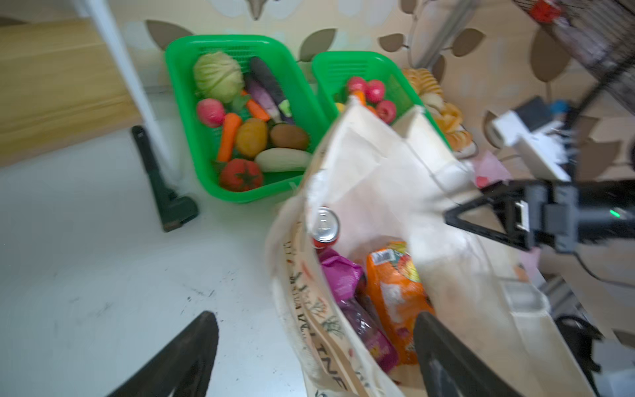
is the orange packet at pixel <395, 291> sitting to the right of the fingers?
Yes
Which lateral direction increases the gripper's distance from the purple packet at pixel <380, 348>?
Left
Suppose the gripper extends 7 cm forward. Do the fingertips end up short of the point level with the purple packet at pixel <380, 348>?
Yes
